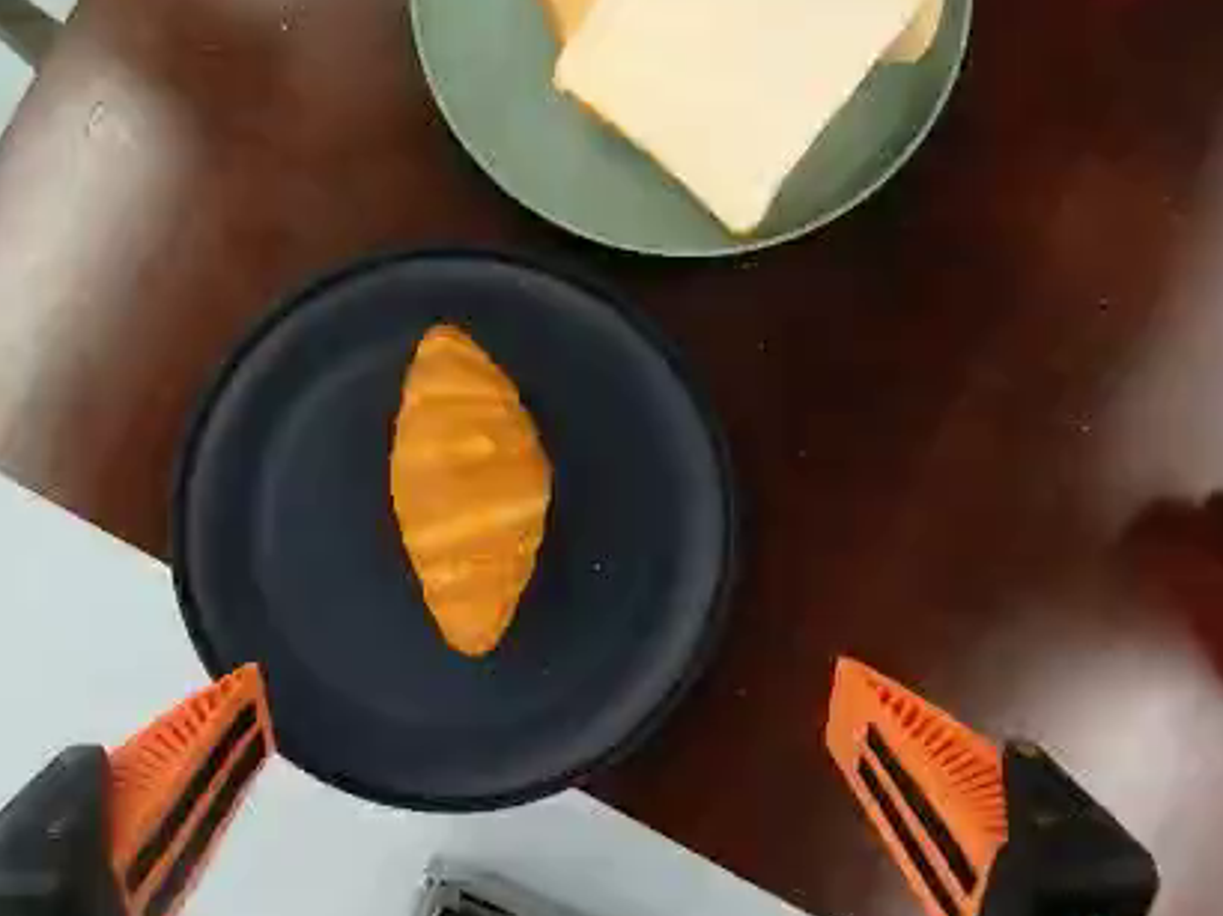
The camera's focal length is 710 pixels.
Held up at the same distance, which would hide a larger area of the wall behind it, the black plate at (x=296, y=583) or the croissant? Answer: the black plate
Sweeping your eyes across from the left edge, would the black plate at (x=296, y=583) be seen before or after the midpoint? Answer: before
